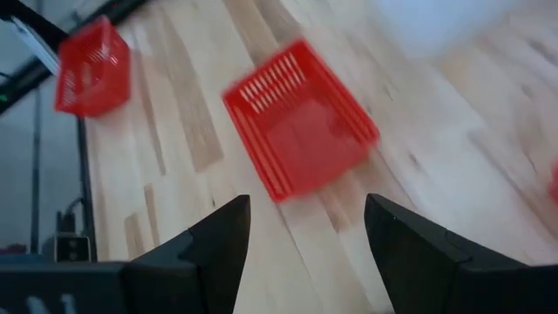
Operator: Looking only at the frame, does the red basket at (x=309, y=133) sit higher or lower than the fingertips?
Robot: higher
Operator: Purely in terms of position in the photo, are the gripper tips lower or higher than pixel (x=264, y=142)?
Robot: lower
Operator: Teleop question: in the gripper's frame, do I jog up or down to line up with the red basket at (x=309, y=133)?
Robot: down
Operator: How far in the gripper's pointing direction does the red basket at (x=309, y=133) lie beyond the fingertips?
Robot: 22.7cm
